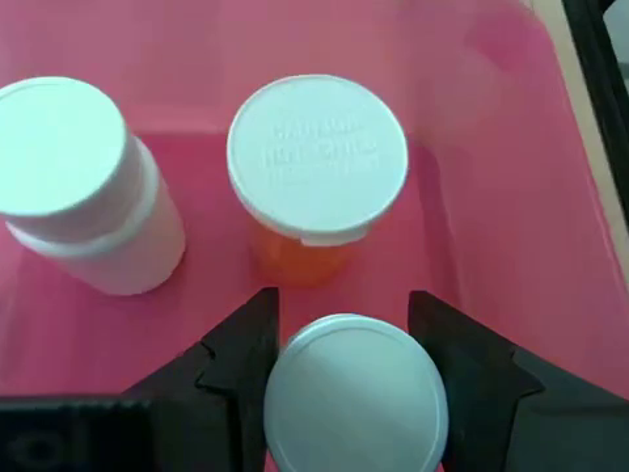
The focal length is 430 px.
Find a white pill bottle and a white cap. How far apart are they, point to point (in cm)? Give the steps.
White pill bottle: at (74, 171), depth ~ 8.9 cm
White cap: at (316, 156), depth ~ 9.8 cm
Offset across the image ~ 5.2 cm
Depth offset = 9.8 - 8.9 = 0.9 cm
Distance = sqrt(offset across the image**2 + depth offset**2) = sqrt(5.2**2 + 0.9**2) = 5.3 cm
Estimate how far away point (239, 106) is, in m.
0.186
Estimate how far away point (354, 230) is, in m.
0.095
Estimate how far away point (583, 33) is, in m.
0.218
